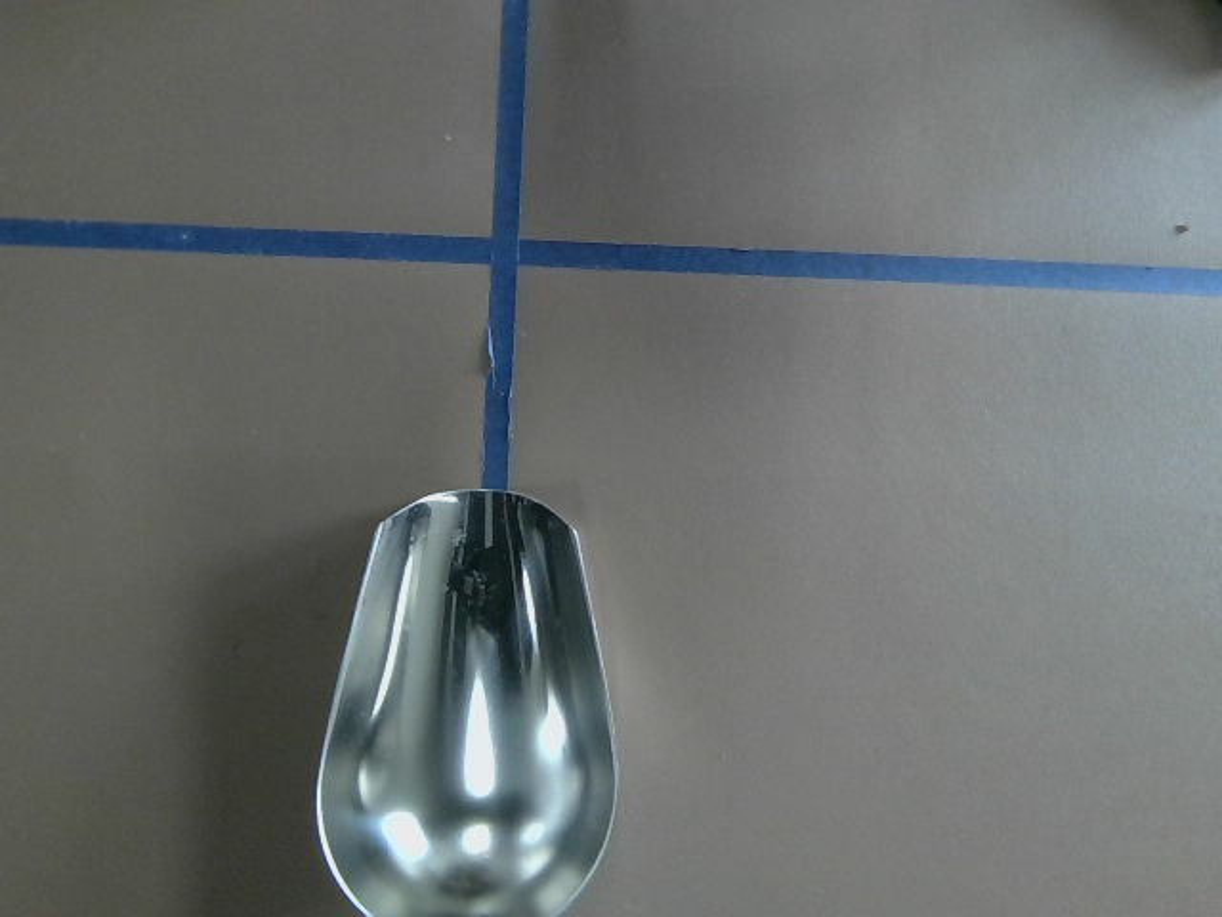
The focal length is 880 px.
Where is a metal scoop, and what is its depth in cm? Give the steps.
Location: (468, 768)
Edges: (333, 703), (608, 703)
Size in pixels = 608 − 333 = 275 px
Actual size ≈ 9.4 cm
Depth = focal length × actual size / size in pixels = 880 × 9.4 / 275 = 30.1 cm
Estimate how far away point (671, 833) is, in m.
0.330
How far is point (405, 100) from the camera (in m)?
0.331
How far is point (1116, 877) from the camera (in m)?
0.335
